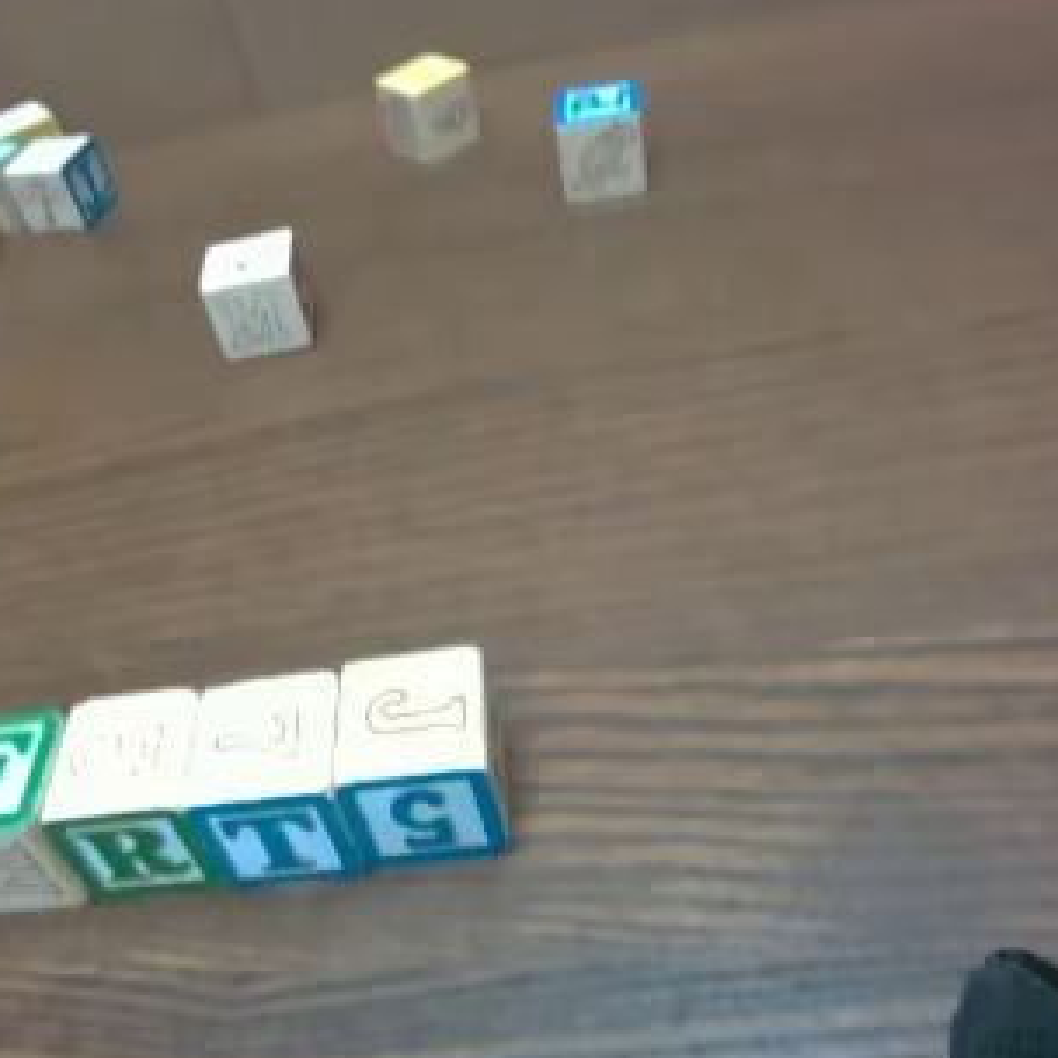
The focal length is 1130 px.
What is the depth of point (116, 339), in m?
0.42
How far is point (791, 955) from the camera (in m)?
0.20
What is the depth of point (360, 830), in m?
0.22
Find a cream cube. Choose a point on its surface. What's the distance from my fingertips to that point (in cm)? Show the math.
Where the fingertips would meet: pixel (415, 1004), depth ~ 9.5 cm
Cream cube: pixel (255, 280), depth ~ 36.3 cm
Forward = object depth - fingertip depth = 36.3 - 9.5 = 26.8 cm
Right of the fingertips ~ -5.2 cm
Down from the fingertips ~ -13.4 cm
Straight-line distance = sqrt(forward**2 + right**2 + down**2) = sqrt(26.8**2 + (-5.2)**2 + (-13.4)**2) = 30.4 cm
